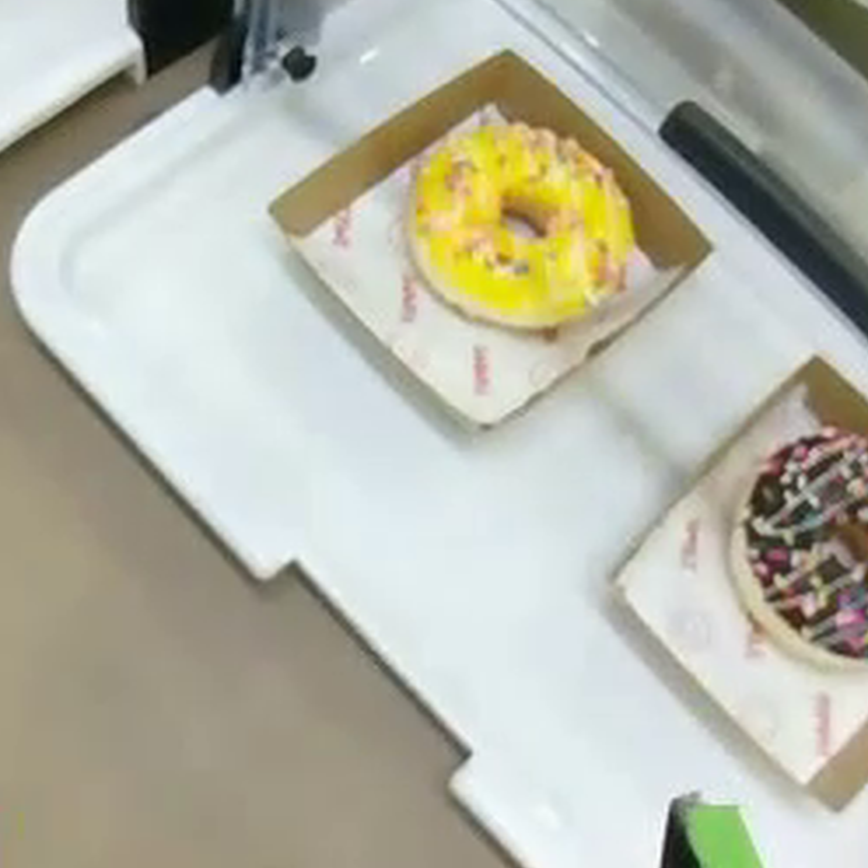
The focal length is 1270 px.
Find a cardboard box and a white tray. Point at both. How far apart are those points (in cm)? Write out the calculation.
Cardboard box: at (502, 82), depth ≈ 54.4 cm
White tray: at (470, 551), depth ≈ 48.8 cm
Difference across the image ≈ 20.8 cm
Depth difference = 54.4 - 48.8 = 5.6 cm
Distance = sqrt(difference across the image^2 + depth difference^2) = sqrt(20.8^2 + 5.6^2) = 21.5 cm
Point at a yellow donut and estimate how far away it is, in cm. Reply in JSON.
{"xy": [523, 236], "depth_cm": 52.1}
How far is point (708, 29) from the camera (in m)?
0.373
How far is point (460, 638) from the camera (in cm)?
47.6
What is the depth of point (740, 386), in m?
0.518
